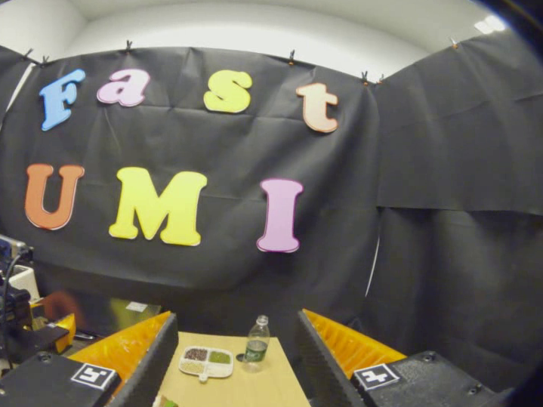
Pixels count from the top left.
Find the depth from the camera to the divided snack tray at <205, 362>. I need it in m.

~0.552 m

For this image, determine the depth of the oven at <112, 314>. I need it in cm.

~44.3 cm

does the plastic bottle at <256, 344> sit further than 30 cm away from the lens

yes

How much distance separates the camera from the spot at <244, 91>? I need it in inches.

~35.8 in

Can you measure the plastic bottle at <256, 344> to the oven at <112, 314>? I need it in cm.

~38.6 cm

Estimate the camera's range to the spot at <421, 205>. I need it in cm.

~73.6 cm

